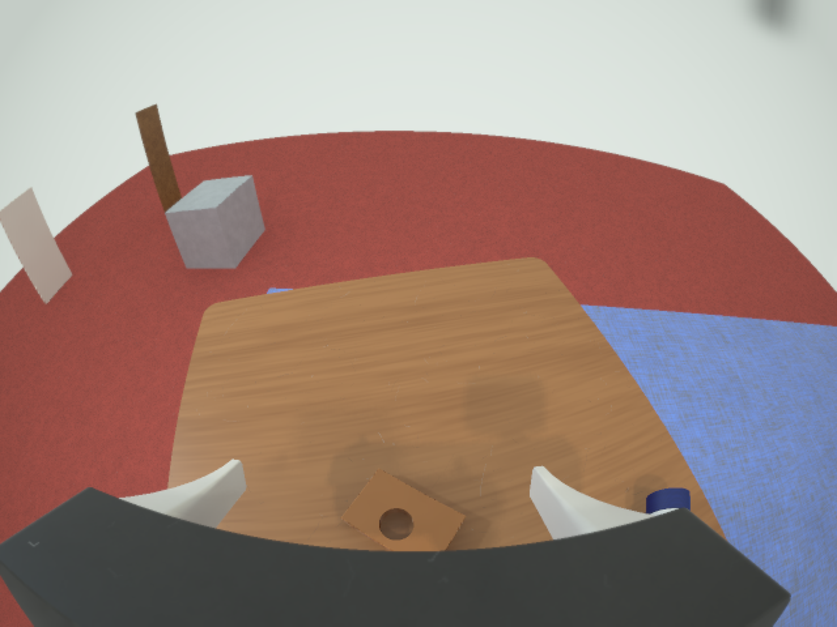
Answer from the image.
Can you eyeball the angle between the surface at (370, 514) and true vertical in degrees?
90

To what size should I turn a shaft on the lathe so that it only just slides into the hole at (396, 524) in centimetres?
2

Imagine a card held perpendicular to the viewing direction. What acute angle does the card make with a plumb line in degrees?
43

